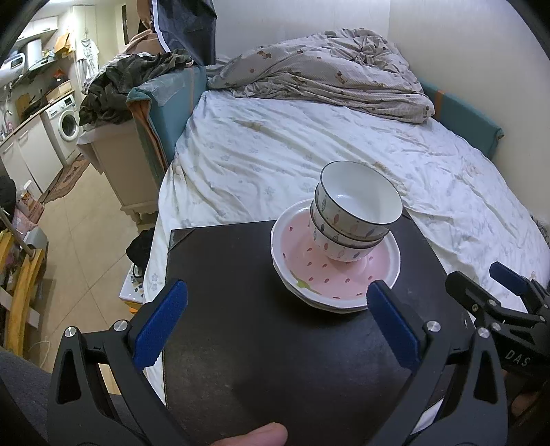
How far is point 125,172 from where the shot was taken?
686mm

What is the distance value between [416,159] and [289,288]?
60.1 cm

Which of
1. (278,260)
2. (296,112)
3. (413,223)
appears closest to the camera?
(278,260)

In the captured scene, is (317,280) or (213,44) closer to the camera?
(317,280)

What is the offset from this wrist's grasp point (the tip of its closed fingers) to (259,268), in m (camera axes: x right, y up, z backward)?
(-0.025, -0.037, -0.182)

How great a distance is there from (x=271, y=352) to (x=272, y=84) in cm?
113.4

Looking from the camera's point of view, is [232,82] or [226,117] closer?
[226,117]

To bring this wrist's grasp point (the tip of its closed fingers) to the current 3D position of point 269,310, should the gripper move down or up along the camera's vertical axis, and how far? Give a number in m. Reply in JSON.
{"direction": "down", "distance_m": 0.087}

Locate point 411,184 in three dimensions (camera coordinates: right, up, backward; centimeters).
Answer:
(34.6, 9.3, -45.9)

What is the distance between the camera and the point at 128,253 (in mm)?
550

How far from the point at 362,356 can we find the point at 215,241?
0.288 metres

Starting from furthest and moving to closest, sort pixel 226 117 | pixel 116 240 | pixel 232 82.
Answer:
pixel 232 82 → pixel 116 240 → pixel 226 117

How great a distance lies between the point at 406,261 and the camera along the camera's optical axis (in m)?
0.324

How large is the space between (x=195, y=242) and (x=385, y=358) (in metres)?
0.346

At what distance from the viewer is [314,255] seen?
1.019 feet

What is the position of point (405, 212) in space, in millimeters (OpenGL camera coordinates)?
(287, 18, -410)

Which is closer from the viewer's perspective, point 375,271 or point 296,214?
point 375,271

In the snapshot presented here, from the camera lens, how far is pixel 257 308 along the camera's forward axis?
0.268 metres

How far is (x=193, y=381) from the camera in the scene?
0.626 feet

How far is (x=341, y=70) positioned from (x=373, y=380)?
1.178 m

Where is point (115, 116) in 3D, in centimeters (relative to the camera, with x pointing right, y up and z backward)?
(-53.9, 34.8, -48.9)

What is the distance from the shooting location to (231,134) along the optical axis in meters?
0.591

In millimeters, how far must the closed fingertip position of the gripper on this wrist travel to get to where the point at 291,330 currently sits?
161

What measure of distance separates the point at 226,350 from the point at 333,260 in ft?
0.649

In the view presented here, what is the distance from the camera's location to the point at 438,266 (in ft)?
1.028

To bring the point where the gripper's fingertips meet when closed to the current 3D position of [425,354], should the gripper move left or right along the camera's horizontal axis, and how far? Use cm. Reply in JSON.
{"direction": "right", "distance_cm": 5.0}

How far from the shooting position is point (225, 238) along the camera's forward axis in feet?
1.139
